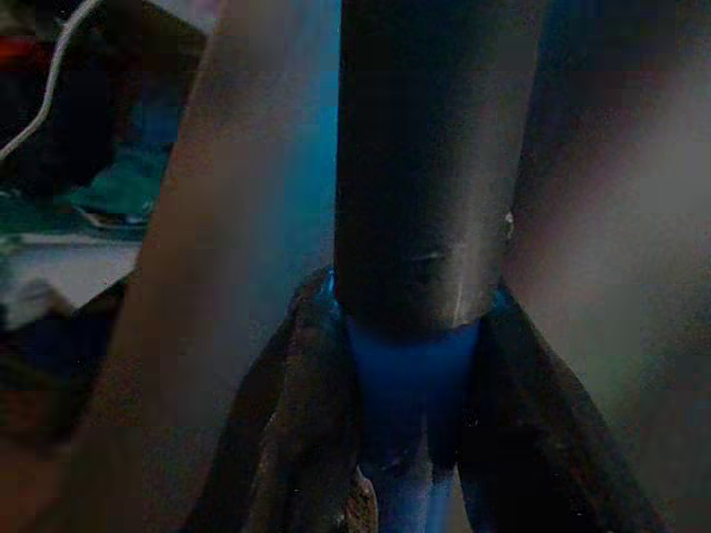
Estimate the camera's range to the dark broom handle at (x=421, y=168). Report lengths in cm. Roughly 5.5 cm.
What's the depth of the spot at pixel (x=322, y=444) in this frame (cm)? Looks like 5.9 cm.
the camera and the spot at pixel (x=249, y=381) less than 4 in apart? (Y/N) Y
